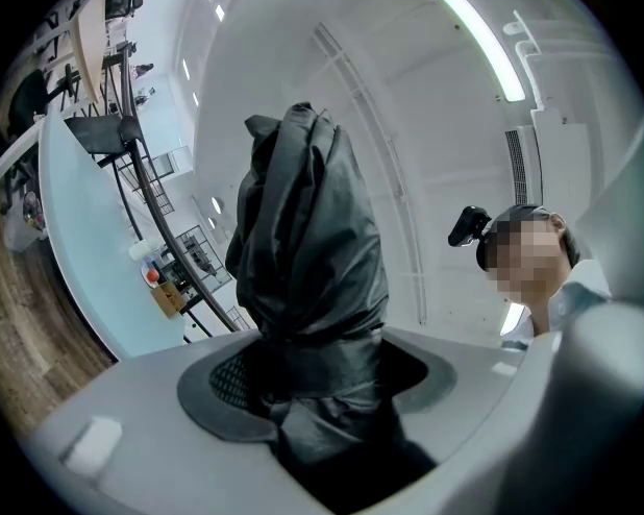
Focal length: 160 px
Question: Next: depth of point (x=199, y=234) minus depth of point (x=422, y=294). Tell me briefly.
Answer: Along the optical axis, point (x=199, y=234) lies beyond point (x=422, y=294) by 3.93m.

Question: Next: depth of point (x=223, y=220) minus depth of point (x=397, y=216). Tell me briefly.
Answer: Along the optical axis, point (x=223, y=220) lies beyond point (x=397, y=216) by 4.26m.

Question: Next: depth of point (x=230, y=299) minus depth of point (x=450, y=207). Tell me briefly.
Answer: Along the optical axis, point (x=230, y=299) lies beyond point (x=450, y=207) by 5.57m.

